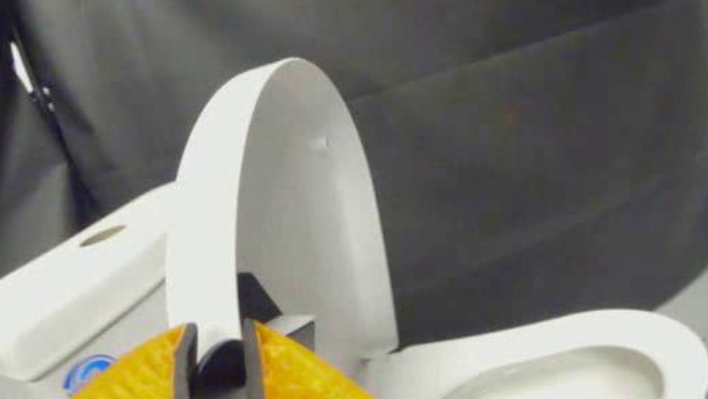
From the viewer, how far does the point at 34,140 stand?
499mm

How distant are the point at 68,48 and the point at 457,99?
0.60m

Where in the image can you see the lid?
[285, 202]

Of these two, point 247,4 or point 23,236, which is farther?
point 247,4

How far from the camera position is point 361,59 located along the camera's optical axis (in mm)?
617

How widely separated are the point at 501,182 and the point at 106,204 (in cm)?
63.5

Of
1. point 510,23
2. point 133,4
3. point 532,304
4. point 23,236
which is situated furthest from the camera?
point 532,304

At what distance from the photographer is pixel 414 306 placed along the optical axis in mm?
763

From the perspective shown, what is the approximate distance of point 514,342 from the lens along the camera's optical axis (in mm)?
481

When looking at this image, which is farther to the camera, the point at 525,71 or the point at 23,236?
the point at 525,71

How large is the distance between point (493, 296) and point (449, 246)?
0.16 metres

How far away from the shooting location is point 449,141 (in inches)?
26.53

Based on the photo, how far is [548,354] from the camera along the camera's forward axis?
1.445ft

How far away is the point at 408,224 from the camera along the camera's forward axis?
2.336ft

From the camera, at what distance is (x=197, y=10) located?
1.835 ft

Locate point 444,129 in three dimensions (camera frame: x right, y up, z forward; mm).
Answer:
(142, 117, 667)

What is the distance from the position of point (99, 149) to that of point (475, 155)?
583mm

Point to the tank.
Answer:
(54, 299)

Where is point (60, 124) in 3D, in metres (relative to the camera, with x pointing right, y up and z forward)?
(-0.438, 0.126, 0.554)
